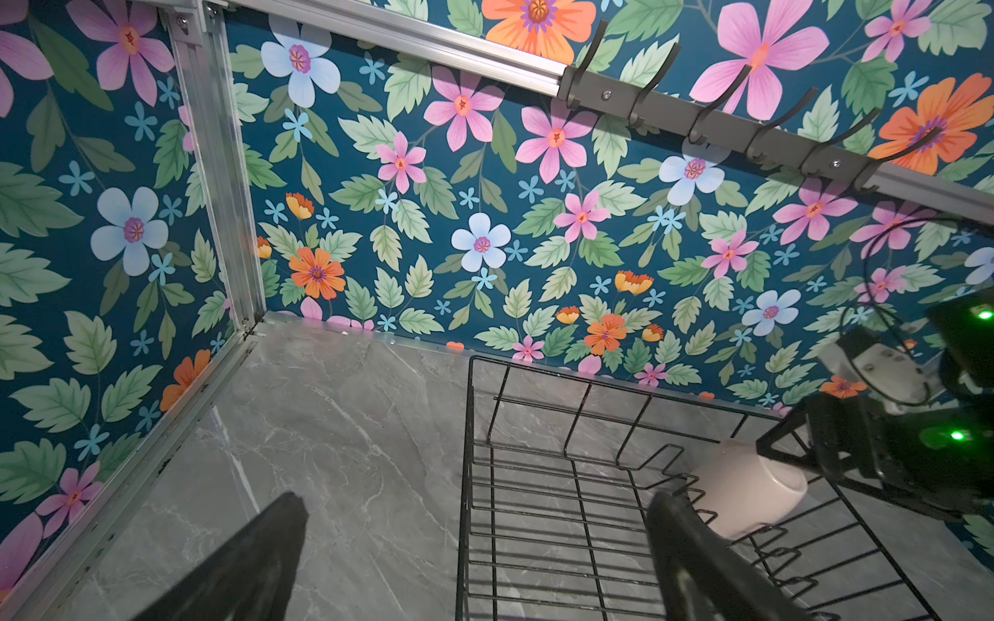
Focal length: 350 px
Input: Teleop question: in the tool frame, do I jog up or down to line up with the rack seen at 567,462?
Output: down
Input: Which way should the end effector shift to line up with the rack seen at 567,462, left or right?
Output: right
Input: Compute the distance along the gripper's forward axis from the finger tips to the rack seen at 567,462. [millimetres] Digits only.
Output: 282
